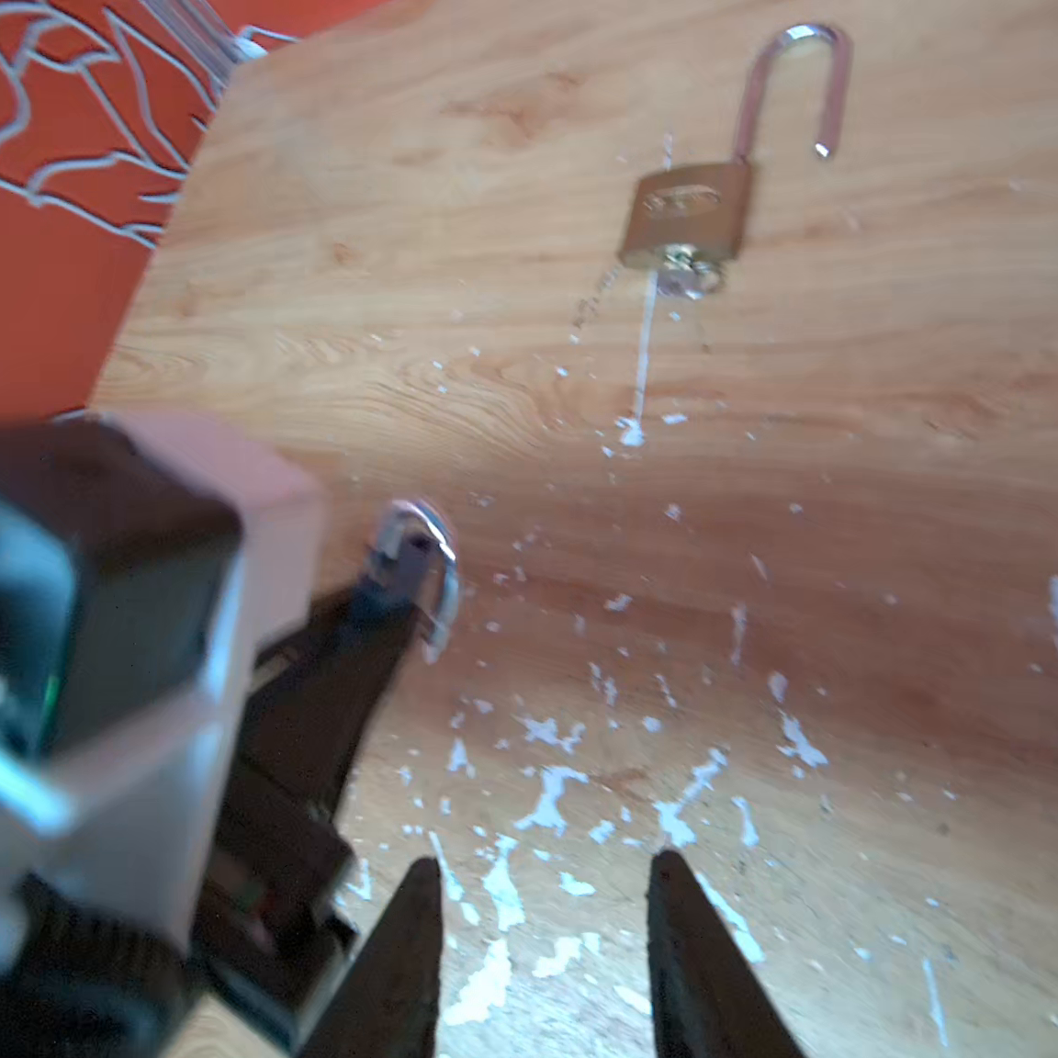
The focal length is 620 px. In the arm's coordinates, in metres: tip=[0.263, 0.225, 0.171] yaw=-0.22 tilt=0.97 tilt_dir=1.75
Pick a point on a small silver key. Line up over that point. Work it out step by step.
Small silver key: at (690, 277)
Spot straight below the gripper: (753, 838)
Gap right in the picture ≈ 0.001 m
Gap up in the picture ≈ 0.235 m
Picture right, in the arm's axes = (cos(yaw), sin(yaw)) = (cos(-0.22), sin(-0.22)) = (0.976, -0.218)
Picture up, in the arm's axes = (-sin(yaw), cos(yaw)) = (0.218, 0.976)
Move = gap right * picture right + gap up * picture up = 0.001 * (0.976, -0.218) + 0.235 * (0.218, 0.976) = (0.052, 0.229) m
Goal = tip + move = (0.263, 0.225) + (0.052, 0.229) = (0.315, 0.454) m
Length of the move = sqrt(0.052^2 + 0.229^2) = 0.235 m
Already lined up (within 0.02 m)? 0.235 >= 0.02, so no
